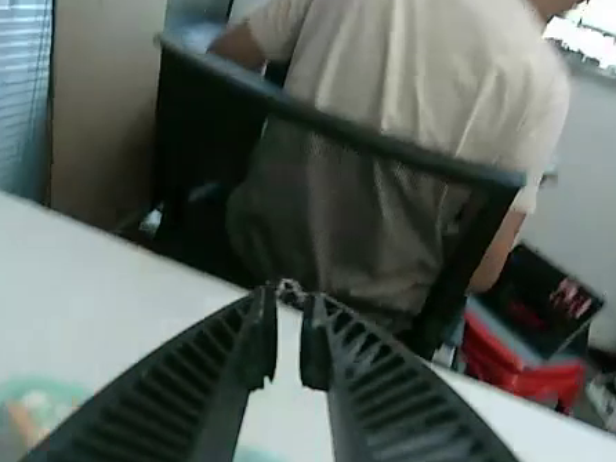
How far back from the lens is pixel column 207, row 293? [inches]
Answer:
25.0 inches.
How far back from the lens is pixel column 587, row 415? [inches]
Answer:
93.7 inches.
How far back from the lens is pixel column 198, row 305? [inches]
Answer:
24.0 inches.
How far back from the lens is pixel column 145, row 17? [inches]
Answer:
58.9 inches.
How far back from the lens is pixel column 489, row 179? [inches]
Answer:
32.3 inches.
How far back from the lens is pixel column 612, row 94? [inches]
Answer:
93.9 inches.
